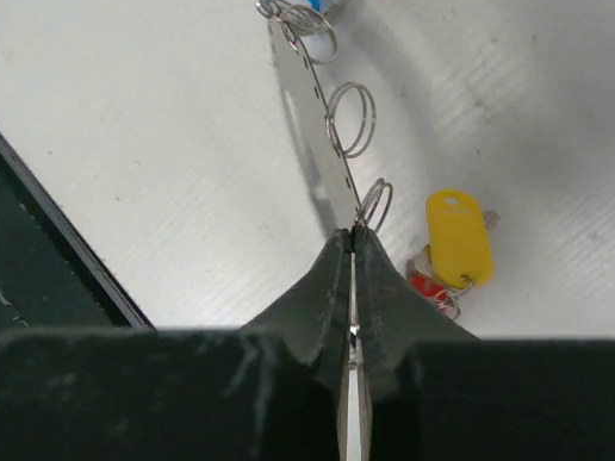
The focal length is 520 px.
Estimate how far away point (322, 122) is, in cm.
26.4
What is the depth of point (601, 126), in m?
0.227
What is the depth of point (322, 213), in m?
0.276
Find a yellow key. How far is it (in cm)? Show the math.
Position in the image: (457, 234)
Opposite edges: (449, 189), (465, 286)
Size in pixels = sqrt((465 - 449)^2 + (286 - 189)^2) = 98 px
True size: about 4.7 cm
Depth = focal length * true size / size in pixels = 520 * 4.7 / 98 = 24.9 cm
